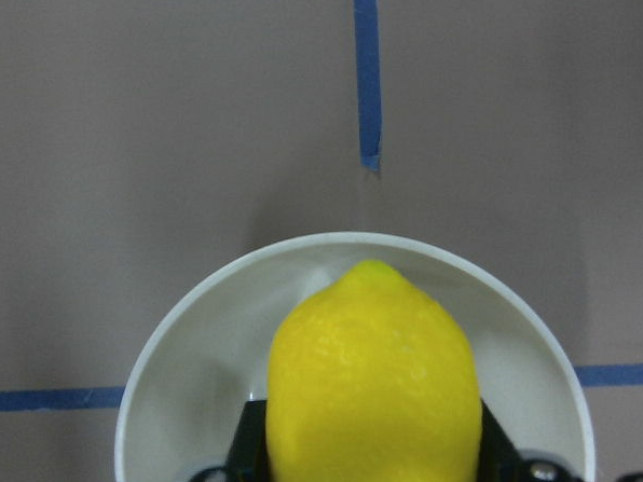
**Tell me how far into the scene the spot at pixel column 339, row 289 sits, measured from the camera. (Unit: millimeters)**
The z-distance from the camera to the spot at pixel column 339, row 289 is 138 millimeters.

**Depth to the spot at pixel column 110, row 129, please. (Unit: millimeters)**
The z-distance from the camera to the spot at pixel column 110, row 129 is 225 millimeters.

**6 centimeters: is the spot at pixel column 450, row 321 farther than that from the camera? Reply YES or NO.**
YES.

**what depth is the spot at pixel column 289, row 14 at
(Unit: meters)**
Relative to the camera, the spot at pixel column 289, row 14 sits at a depth of 0.216 meters.

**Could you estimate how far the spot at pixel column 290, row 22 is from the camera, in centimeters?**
The spot at pixel column 290, row 22 appears at a camera distance of 21.6 centimeters.

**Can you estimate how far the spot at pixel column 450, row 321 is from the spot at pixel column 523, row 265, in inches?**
As the crow flies, the spot at pixel column 523, row 265 to the spot at pixel column 450, row 321 is 3.9 inches.

